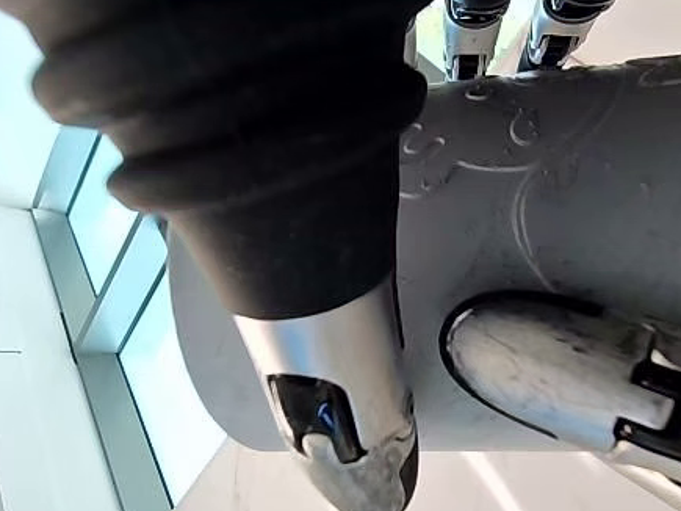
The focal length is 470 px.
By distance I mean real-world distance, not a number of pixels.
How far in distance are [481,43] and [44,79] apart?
0.12m

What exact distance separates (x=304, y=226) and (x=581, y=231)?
0.05m

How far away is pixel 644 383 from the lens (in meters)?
0.06

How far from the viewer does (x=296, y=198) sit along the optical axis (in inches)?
2.19

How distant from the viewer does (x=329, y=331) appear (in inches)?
2.37

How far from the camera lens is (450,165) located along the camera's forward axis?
0.280ft

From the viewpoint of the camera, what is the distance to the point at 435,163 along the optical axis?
8.6 centimetres

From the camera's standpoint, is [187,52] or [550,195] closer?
[187,52]

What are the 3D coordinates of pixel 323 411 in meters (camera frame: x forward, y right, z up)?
(0.064, -0.002, -0.021)

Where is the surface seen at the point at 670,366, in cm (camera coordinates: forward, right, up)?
(5.7, 4.3, -1.4)

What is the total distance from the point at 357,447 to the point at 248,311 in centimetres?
2.5

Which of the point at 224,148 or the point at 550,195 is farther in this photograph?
the point at 550,195

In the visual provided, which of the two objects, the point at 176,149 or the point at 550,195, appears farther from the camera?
the point at 550,195

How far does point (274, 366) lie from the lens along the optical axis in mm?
63

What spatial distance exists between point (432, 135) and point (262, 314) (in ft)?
0.16

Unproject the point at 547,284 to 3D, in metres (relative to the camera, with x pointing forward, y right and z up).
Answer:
(0.074, 0.034, -0.005)

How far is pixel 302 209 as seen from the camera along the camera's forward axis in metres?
0.06

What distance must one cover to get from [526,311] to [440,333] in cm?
1.5

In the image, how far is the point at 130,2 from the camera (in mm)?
47

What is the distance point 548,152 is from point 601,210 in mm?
14

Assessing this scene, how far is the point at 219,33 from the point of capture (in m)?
0.05
